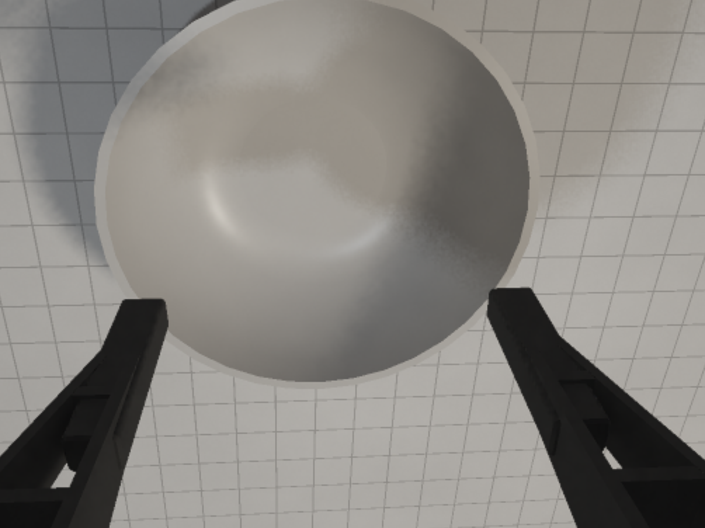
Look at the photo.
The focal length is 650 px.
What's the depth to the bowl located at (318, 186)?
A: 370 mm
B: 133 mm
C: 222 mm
C
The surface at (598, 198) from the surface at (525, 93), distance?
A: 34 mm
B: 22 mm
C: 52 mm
C
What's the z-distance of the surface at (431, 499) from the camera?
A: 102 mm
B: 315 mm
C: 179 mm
B
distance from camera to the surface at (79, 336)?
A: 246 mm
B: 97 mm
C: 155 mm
A
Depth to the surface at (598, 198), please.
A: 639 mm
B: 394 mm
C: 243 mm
C
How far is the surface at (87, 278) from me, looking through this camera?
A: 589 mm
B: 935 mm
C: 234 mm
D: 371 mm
C
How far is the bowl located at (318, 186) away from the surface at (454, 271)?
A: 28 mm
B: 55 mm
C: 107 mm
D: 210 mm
B
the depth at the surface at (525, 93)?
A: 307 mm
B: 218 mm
B
